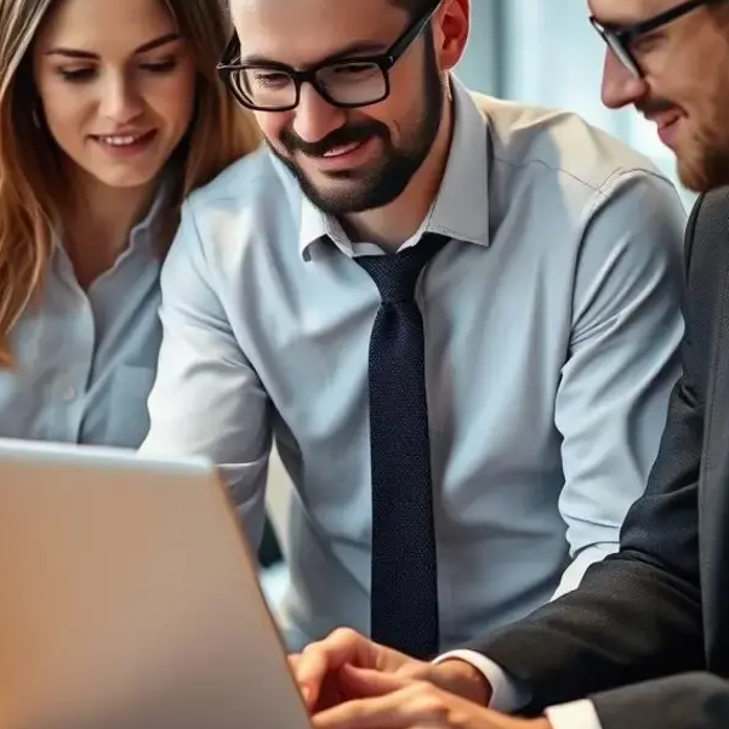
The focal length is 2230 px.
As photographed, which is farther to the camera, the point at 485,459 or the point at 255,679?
the point at 485,459

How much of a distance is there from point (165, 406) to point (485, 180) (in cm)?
45

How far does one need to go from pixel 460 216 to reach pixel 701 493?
1.93 feet

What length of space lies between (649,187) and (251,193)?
0.46 m

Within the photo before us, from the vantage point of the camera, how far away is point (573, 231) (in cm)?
243

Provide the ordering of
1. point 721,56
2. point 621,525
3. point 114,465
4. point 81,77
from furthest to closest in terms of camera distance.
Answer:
1. point 81,77
2. point 621,525
3. point 721,56
4. point 114,465

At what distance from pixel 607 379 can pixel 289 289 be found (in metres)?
0.39

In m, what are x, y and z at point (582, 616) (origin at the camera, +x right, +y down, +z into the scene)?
(0.19, 0.22, 1.95)

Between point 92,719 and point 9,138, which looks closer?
point 92,719

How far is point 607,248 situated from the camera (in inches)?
95.2

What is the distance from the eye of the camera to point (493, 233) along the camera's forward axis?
8.09 ft

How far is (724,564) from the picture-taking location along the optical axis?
1.91 meters

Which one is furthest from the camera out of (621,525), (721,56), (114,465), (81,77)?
(81,77)

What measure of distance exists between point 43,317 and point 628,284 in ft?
2.54

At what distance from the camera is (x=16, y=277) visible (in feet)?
8.91

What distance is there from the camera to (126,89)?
2.61m

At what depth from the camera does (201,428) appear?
2497mm

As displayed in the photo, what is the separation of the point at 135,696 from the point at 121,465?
217 millimetres

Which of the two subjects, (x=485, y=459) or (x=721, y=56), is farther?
(x=485, y=459)

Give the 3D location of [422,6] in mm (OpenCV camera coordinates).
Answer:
(61, -374, 2325)

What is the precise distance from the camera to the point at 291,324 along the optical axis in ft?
8.22

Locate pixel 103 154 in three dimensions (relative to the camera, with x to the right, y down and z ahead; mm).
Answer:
(-309, -248, 2636)

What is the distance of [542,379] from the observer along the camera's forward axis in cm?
243
